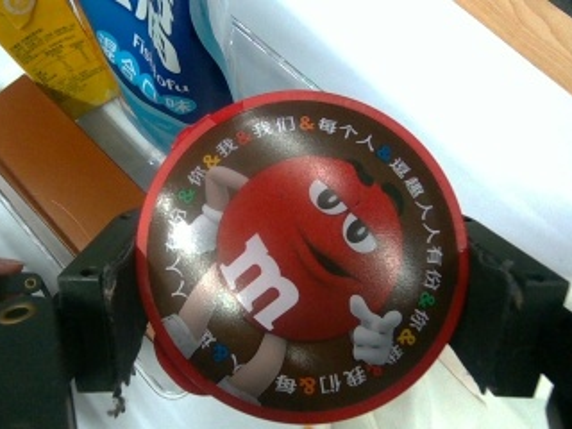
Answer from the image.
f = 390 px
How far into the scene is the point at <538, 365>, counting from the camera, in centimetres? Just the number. 7.4
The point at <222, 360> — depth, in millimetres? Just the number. 77
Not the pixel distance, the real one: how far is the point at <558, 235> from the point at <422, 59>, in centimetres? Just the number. 15.6
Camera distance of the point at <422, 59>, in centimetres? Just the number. 30.7
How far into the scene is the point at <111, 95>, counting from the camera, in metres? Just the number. 0.269
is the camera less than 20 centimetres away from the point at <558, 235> No.
